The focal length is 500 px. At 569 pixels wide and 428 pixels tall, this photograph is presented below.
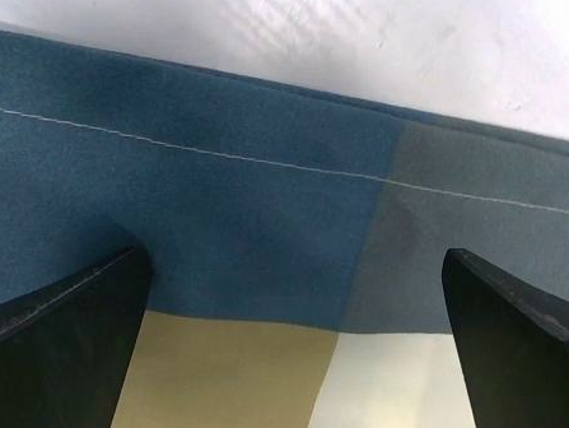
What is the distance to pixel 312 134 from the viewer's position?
145 millimetres

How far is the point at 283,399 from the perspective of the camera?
0.176 m

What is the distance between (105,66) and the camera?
0.127 metres

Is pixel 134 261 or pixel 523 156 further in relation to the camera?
pixel 523 156

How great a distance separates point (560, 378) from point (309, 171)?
9.0 centimetres

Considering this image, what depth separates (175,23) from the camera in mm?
127

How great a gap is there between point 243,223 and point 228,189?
1.2 cm

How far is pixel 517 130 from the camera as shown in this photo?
0.536ft

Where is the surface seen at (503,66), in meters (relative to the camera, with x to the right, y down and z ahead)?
(0.070, -0.047, 0.153)

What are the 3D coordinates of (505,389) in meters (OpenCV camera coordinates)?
(0.045, 0.036, 0.100)

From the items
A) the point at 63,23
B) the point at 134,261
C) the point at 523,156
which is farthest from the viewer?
the point at 523,156

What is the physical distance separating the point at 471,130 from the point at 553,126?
0.108 ft

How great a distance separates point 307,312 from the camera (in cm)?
16.8

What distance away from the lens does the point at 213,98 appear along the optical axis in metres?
0.135

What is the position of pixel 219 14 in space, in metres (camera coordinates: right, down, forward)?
(-0.017, -0.052, 0.128)

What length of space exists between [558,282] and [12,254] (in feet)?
0.634

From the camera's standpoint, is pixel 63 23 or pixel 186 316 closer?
pixel 63 23

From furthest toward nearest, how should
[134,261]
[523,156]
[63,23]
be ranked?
[523,156] > [134,261] > [63,23]

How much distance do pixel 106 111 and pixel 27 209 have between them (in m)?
0.034

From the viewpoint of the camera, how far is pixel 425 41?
14.4 cm

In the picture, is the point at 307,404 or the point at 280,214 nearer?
the point at 280,214

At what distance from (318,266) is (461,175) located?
0.057m

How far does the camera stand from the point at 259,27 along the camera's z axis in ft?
0.432
